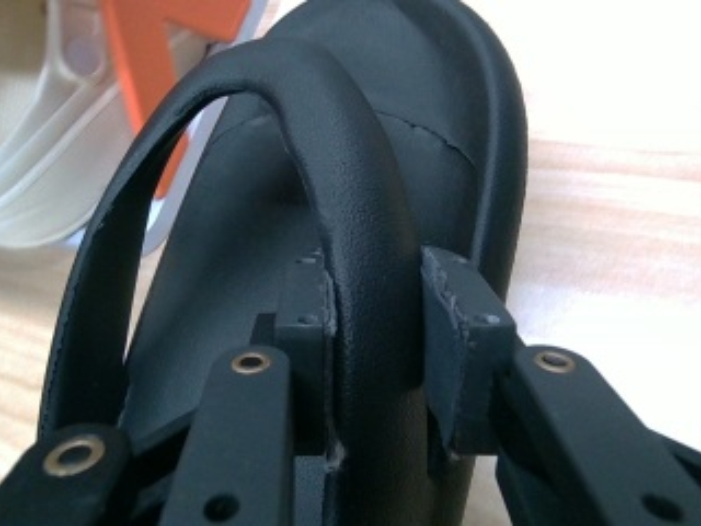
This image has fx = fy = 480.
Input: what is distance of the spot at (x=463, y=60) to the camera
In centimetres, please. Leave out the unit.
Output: 15.4
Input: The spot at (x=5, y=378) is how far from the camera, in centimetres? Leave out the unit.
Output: 23.7
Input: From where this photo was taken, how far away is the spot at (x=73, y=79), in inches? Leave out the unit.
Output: 8.7
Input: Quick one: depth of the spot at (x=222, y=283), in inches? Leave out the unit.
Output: 6.5
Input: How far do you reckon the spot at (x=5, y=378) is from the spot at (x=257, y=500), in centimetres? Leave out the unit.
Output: 25.6
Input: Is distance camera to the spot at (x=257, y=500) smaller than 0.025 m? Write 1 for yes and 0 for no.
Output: 0
